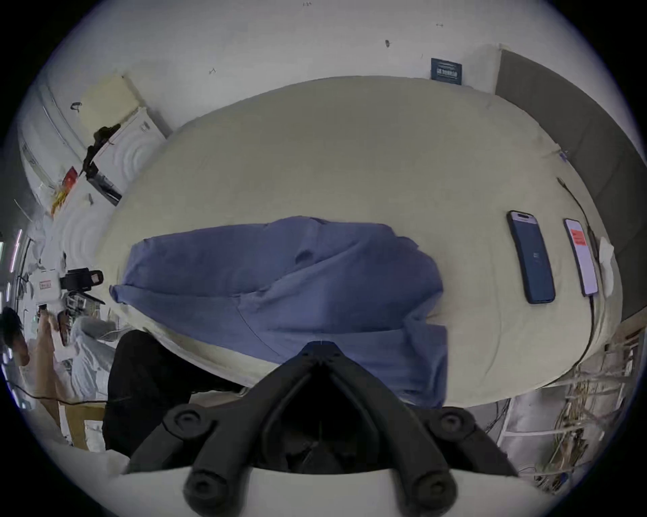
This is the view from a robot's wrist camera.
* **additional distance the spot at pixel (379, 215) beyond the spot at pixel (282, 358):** 5.7 centimetres
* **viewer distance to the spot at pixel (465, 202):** 22.9 centimetres
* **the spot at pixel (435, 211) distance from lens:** 23.3 centimetres
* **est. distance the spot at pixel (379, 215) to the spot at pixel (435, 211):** 8.2 centimetres
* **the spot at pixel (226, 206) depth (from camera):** 31.5 centimetres
